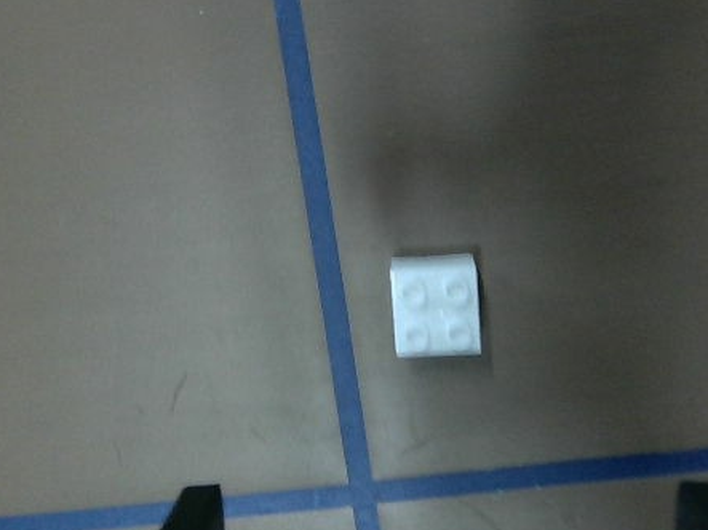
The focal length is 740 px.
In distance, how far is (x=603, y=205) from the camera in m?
0.25

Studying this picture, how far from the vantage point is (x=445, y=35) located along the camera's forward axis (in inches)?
9.68

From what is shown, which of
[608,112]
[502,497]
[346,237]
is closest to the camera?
[608,112]

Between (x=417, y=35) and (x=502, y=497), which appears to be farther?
(x=502, y=497)

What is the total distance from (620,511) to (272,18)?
0.22 meters

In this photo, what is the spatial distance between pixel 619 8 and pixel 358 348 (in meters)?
0.15

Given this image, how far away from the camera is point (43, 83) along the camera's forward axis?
0.27m

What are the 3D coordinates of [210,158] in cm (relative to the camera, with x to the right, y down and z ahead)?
(-5.1, -3.8, 26.6)

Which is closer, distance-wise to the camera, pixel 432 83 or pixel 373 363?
pixel 432 83

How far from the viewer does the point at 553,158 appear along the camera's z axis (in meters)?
0.25

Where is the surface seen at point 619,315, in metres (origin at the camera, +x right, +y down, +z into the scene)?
(0.095, 0.018, 0.263)

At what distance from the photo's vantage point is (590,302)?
0.26 metres

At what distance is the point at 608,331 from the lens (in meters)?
0.26

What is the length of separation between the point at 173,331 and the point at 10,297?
0.07 metres

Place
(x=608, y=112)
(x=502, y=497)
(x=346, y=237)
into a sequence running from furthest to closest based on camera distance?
(x=502, y=497) → (x=346, y=237) → (x=608, y=112)

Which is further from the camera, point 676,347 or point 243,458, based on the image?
point 243,458

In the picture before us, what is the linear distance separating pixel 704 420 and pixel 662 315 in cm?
4.5

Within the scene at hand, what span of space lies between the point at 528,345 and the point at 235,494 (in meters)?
0.13

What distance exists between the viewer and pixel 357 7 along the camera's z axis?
24.6 centimetres

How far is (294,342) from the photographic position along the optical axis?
10.99 inches

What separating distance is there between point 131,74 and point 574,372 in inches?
7.54

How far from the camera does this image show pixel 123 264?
27.9cm

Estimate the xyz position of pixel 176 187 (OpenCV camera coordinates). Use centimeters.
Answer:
(-6.4, -2.8, 26.9)
